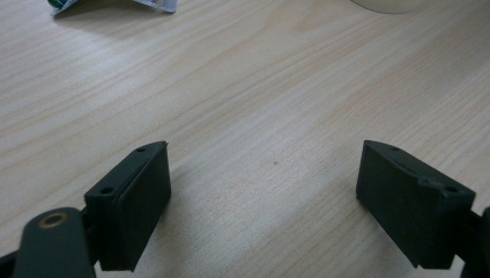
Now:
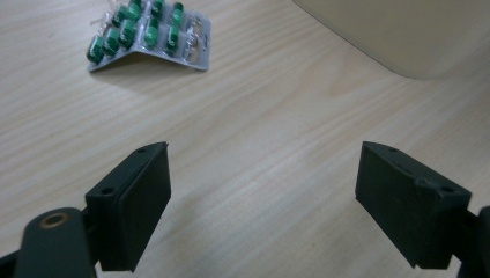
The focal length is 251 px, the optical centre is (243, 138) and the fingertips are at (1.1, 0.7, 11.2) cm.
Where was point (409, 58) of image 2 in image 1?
out of view
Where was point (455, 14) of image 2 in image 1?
out of view
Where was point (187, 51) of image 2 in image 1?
out of view
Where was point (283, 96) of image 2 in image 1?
[251, 33]
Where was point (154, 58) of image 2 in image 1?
[120, 1]
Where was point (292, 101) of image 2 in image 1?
[260, 37]
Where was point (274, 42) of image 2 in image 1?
out of view
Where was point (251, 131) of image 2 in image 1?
[216, 65]
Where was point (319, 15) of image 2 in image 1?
out of view
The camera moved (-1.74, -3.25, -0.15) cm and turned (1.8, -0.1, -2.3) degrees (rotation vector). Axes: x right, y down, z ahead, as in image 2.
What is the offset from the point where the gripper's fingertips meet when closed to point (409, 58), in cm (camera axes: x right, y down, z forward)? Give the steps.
In image 1: out of view, so can't triangulate
Estimated depth ≈ 15.5 cm
Right of the camera ≈ 10.4 cm
Down from the camera ≈ -5.0 cm
Offset = (right, down, depth) - fingertips = (10.4, -5.0, 15.5) - (1.1, 0.7, 11.2) = (9.3, -5.7, 4.3) cm
Between the fingers? no
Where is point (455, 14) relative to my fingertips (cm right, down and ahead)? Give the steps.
In image 1: out of view, so can't triangulate
Estimated depth ≈ 12.7 cm
Right of the camera = (x - centre x) · depth / focal length = (455 - 243) · 12.7 / 251 = 10.7 cm
Down from the camera = (y - centre y) · depth / focal length = (14 - 138) · 12.7 / 251 = -6.3 cm
Offset = (right, down, depth) - fingertips = (10.7, -6.3, 12.7) - (1.1, 0.7, 11.2) = (9.6, -7.0, 1.5) cm
Between the fingers? no
